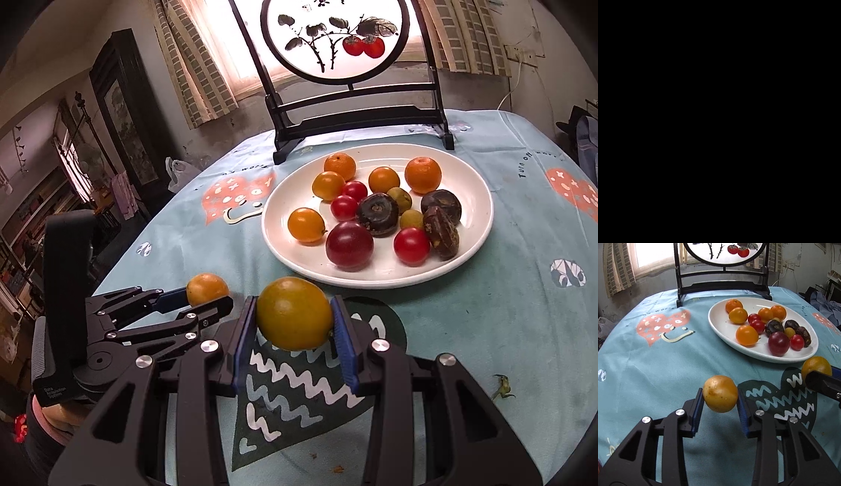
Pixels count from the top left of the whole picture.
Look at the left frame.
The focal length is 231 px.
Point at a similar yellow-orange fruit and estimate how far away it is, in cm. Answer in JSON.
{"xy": [294, 318], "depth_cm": 10.8}
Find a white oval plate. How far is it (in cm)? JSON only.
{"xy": [279, 243], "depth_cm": 22.4}
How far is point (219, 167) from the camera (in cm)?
55.7
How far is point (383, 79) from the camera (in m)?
0.763
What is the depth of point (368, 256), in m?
0.181
